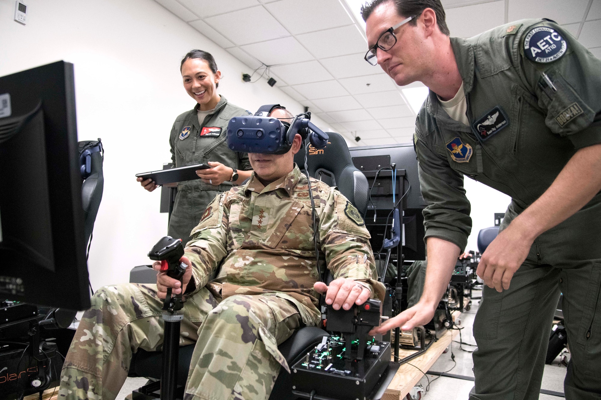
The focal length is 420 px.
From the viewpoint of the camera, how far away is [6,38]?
98.7 inches

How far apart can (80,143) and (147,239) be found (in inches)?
66.5

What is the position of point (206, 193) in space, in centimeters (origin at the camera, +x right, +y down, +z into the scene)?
(-48, -3, 214)

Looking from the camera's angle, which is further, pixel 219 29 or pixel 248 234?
pixel 219 29

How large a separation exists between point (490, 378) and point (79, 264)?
3.53 ft

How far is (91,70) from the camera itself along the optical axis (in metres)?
3.05

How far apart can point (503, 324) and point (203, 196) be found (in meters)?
1.48

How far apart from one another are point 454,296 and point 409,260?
1023 mm

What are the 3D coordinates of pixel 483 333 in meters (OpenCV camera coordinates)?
(0.51, 0.37, 1.17)

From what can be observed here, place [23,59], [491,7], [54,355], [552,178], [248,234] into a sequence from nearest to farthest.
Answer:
[552,178]
[248,234]
[54,355]
[23,59]
[491,7]

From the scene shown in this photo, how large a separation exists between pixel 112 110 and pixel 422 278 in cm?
256

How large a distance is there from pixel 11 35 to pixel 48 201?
266cm

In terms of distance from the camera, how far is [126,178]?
3.34 m

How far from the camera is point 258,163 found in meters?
1.55

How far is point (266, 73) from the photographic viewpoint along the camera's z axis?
525 cm

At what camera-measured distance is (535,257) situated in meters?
1.12

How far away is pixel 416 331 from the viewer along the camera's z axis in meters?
2.47

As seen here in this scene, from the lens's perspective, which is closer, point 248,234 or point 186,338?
point 186,338

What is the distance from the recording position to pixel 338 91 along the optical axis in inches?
229

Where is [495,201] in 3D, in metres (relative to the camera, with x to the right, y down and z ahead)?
(3.52, 0.03, 7.61)

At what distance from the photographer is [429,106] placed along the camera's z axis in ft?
4.03

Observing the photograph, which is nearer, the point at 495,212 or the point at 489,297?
the point at 489,297

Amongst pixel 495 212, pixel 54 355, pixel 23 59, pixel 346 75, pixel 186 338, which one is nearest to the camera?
pixel 186 338
